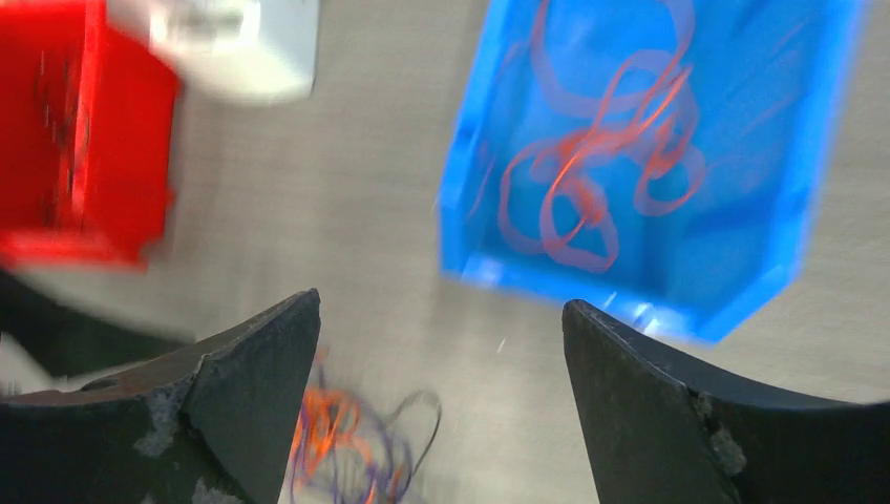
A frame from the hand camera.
Moving the gripper left: does that take it away from the blue bin near (678, 265)?
Answer: Yes
Direction in the image for moving the red bin near (87, 89) to the blue bin near (678, 265)? Answer up or down.
Answer: down
When the blue bin near (678, 265) is moved to the red bin near (87, 89), does it go right or left in the photo?
Answer: left
